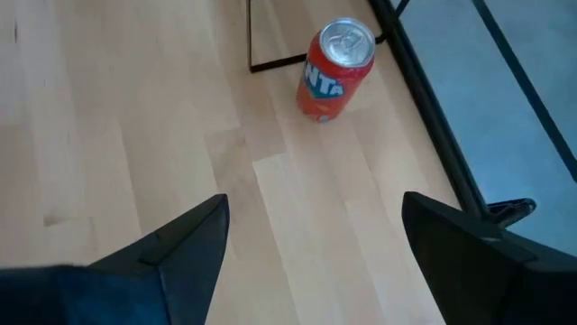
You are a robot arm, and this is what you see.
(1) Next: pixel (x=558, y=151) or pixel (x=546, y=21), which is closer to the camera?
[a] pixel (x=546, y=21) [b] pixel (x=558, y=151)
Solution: [b] pixel (x=558, y=151)
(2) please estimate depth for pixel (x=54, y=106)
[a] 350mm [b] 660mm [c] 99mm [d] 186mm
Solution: [a] 350mm
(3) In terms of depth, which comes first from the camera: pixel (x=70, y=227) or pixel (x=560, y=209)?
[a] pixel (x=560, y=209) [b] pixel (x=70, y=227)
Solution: [b] pixel (x=70, y=227)
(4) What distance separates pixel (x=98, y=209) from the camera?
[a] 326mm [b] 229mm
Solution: [a] 326mm
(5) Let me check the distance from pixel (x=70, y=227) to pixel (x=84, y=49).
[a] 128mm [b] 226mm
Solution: [b] 226mm
